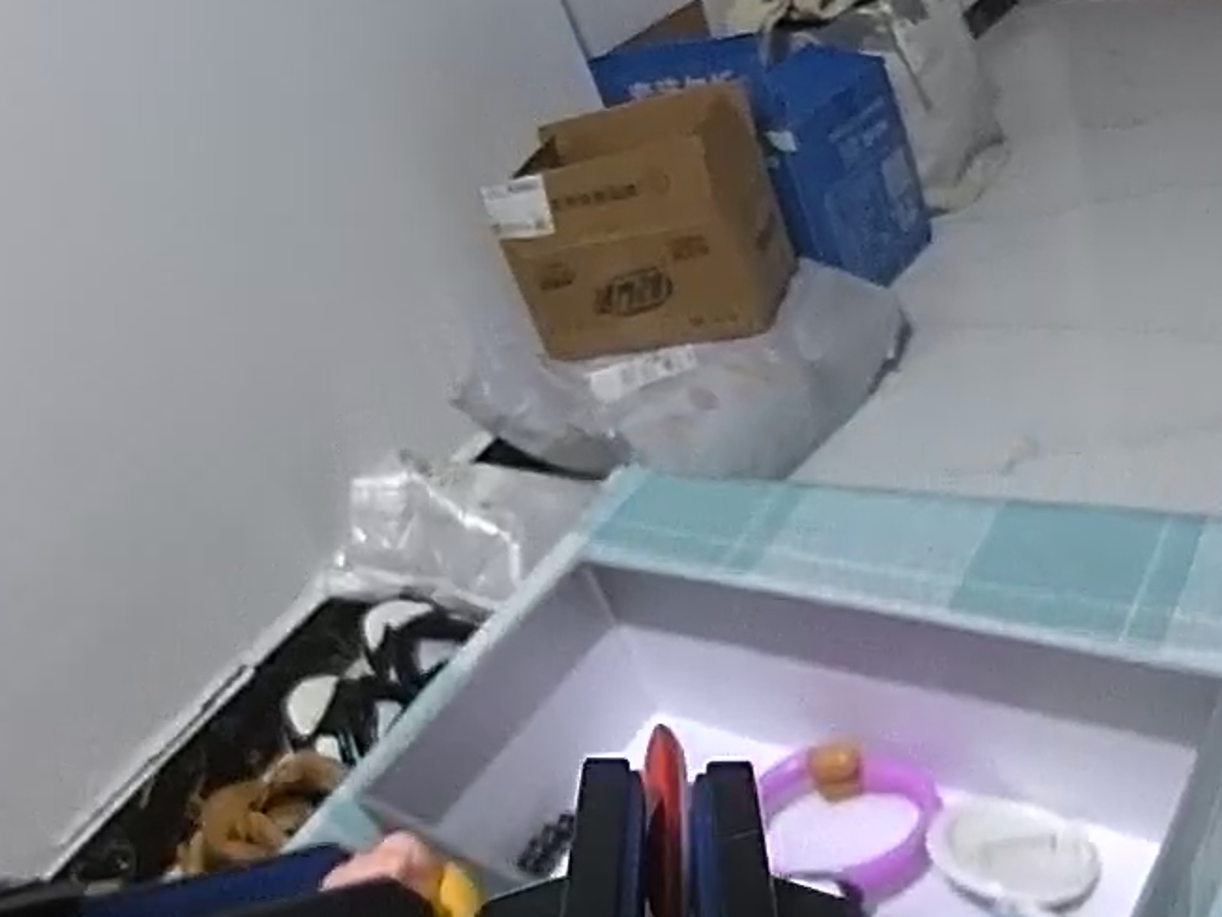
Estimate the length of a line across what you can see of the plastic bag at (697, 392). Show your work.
True size ≈ 44.8 cm
Opposite edges: (504, 439), (901, 343)
Apparent size = √((901 - 504)² + (439 - 343)²) = 408 px
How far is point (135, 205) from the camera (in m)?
0.96
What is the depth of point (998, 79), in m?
1.98
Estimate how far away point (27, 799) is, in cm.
93.3
